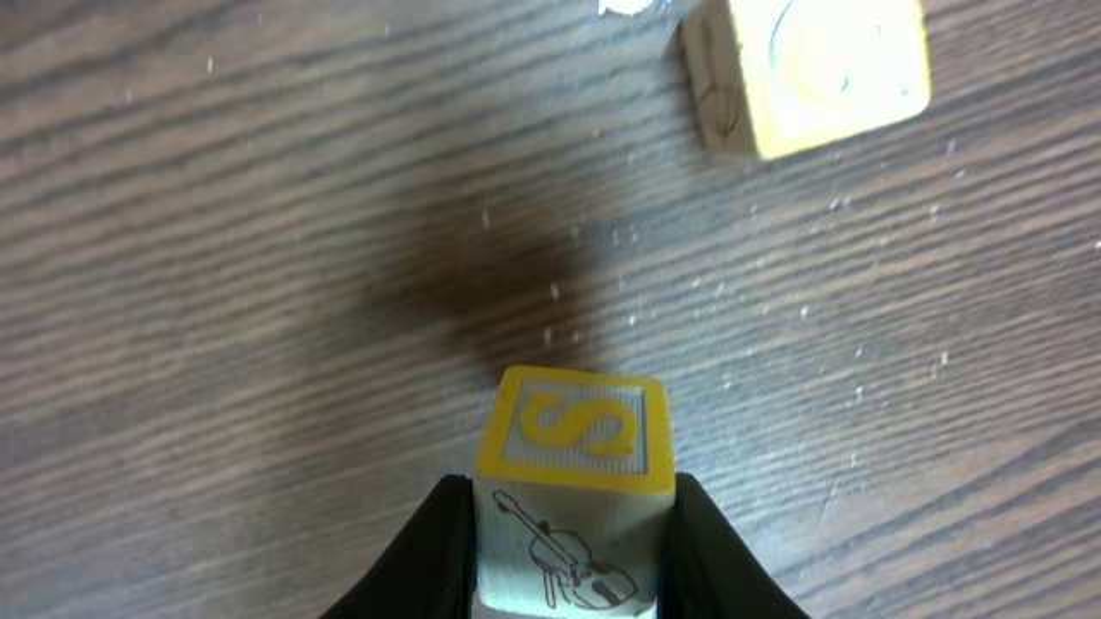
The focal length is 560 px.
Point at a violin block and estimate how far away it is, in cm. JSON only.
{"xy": [575, 482], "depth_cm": 8.2}
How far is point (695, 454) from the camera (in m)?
0.14
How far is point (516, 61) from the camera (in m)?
0.12
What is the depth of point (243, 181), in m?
0.12
